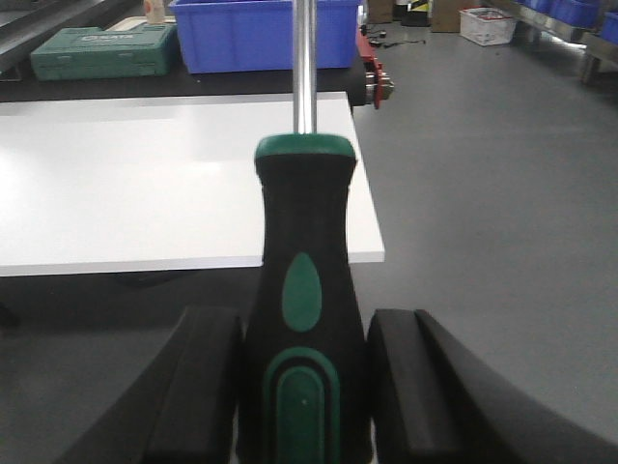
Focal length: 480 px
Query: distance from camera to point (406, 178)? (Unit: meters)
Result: about 2.37 m
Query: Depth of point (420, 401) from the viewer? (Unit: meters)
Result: about 0.08 m
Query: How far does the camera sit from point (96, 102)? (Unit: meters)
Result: about 1.24 m
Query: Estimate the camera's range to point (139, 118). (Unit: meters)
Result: about 1.15 m
